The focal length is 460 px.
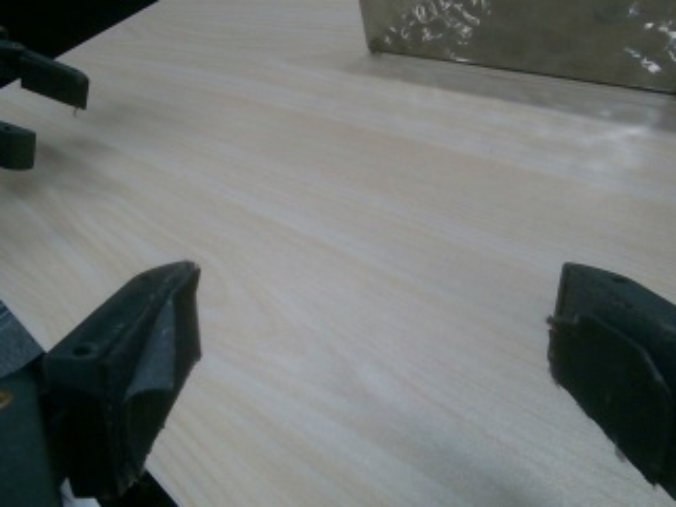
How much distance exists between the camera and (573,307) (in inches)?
3.58

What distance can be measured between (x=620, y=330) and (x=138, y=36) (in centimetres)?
51.3

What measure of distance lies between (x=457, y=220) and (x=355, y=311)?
61mm

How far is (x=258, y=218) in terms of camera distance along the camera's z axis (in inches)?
9.03

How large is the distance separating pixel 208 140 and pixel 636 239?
9.39 inches

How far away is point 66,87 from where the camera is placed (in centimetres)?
29.7

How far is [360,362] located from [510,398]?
0.166 ft

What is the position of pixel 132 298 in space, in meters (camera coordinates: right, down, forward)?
(-0.036, 0.008, 0.079)

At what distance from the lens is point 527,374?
0.485ft

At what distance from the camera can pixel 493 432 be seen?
0.455 ft

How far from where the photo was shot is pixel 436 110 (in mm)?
257

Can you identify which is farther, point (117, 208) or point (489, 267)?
point (117, 208)

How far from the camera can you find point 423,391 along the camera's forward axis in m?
0.152

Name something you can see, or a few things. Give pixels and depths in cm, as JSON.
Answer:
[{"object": "bin", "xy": [518, 32], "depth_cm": 24.2}]

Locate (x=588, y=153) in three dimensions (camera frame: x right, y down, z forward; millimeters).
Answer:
(114, -46, 209)

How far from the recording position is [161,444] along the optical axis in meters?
0.159

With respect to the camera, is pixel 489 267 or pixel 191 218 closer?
pixel 489 267

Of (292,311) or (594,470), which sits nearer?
(594,470)
